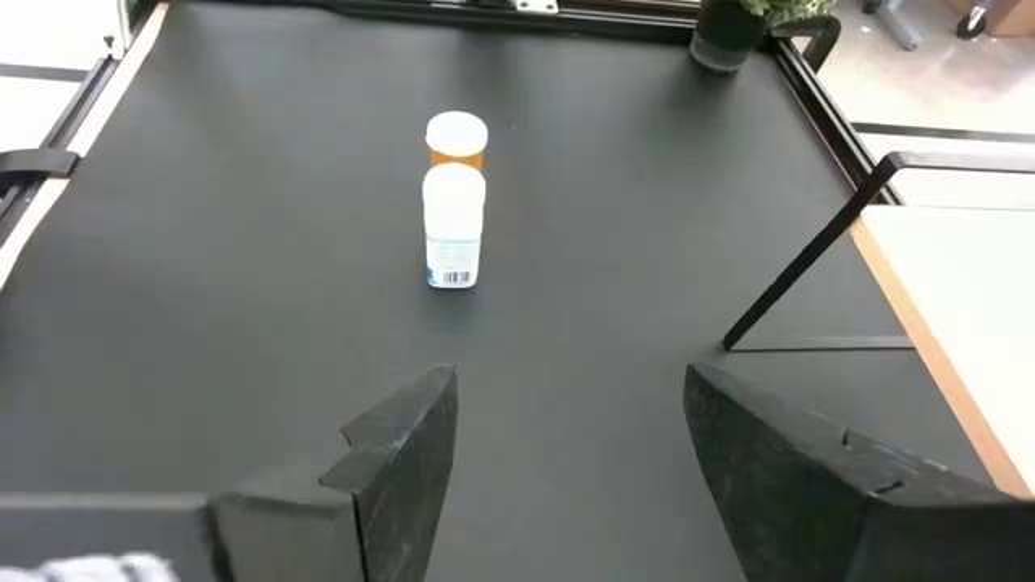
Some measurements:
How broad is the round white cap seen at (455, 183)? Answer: around 0.041 m
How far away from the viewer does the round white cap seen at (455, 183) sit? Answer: around 0.335 m
